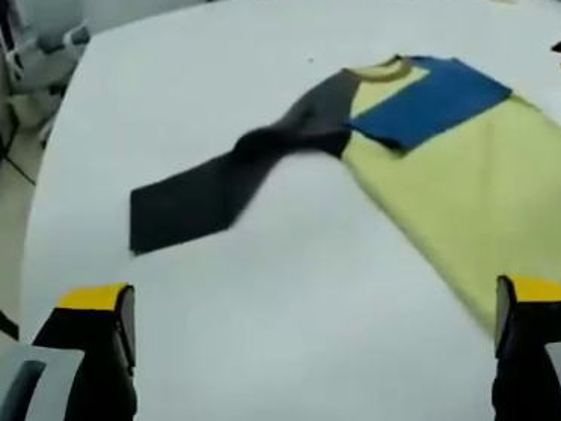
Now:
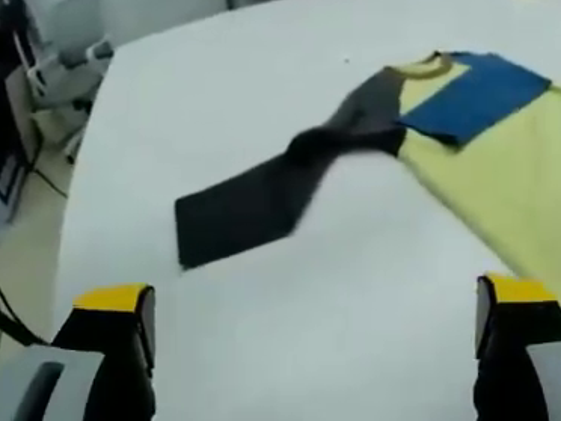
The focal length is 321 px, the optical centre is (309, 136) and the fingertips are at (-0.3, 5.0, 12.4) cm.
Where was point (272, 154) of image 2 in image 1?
[221, 151]
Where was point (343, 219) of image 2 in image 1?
[283, 217]
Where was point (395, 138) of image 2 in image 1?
[340, 140]
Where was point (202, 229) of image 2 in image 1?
[153, 219]
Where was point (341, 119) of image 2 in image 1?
[290, 120]
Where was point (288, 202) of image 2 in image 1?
[232, 198]
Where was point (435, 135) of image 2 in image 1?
[380, 139]
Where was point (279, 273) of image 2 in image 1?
[219, 264]
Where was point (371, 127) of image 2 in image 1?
[319, 128]
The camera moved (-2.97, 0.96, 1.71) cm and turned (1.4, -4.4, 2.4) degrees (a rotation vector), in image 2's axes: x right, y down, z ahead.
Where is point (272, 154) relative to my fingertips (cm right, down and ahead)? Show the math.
In image 1: (221, 151)
Lens distortion: small
With the camera's turn undone = (221, 151) rotated by (-1.4, 4.4, -2.4) degrees = (248, 162)
Parallax in x = 248 − 272 = -24 px
Pixels from centre = 248 − 309 = -61 px
Depth = (focal length × move right − pixels from centre × move ahead) / parallax = (321 × (-2.97) − (-61) × 1.71) / (-24) = (-953.37 − (-104.31)) / (-24) = -849.06 / (-24) = 35.4 cm
Right of the camera = (x − centre x) × depth / focal length = (272 − 309) × 35.4 / 321 = -4.1 cm
Down from the camera = (y − centre y) × depth / focal length = (154 − 136) × 35.4 / 321 = 2.0 cm
From the fingertips = (right, down, depth) − fingertips = (-4.1, 2.0, 35.4) − (-0.3, 5.0, 12.4) = (-3.8, -3.0, 23.0) cm
Would the fingertips close on that exact spot? no
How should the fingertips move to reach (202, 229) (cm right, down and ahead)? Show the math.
In image 1: (153, 219)
Lens distortion: too large to triangulate
Estimated depth ≈ 27.7 cm
Right of the camera ≈ -9.9 cm
Down from the camera ≈ 8.6 cm
From the fingertips = (right, down, depth) − fingertips = (-9.9, 8.6, 27.7) − (-0.3, 5.0, 12.4) = (-9.6, 3.6, 15.3) cm
Would the fingertips close on that exact spot? no
